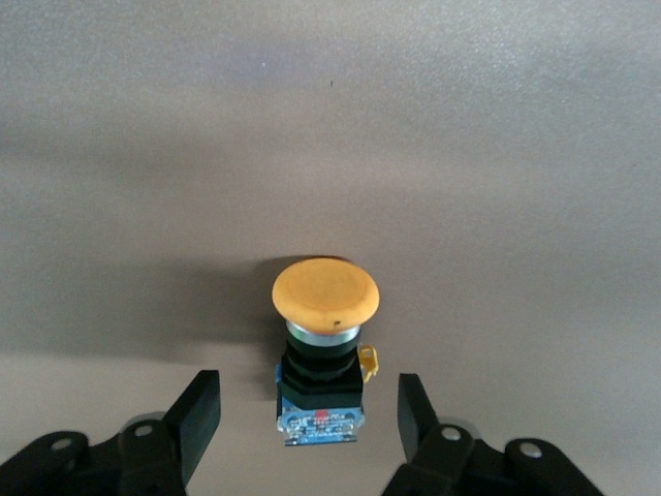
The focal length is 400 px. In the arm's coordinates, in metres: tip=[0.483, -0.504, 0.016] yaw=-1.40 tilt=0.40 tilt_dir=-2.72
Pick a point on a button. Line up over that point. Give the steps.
Button: at (322, 352)
Going straight down, the gripper lands at: (308, 403)
Error right in the image: about 0.006 m
Error up in the image: about 0.034 m
Image right, in the arm's axes = (cos(yaw), sin(yaw)) = (cos(-1.40), sin(-1.40)) = (0.170, -0.985)
Image up, in the arm's axes = (-sin(yaw), cos(yaw)) = (0.985, 0.170)
Move = error right * image right + error up * image up = 0.006 * (0.170, -0.985) + 0.034 * (0.985, 0.170) = (0.035, 0.000) m
Goal = tip + move = (0.483, -0.504) + (0.035, 0.000) = (0.518, -0.504) m
Distance to move = sqrt(0.035^2 + 0.000^2) = 0.035 m
Lined up to begin with (within 0.02 m)? 0.035 >= 0.02, so no
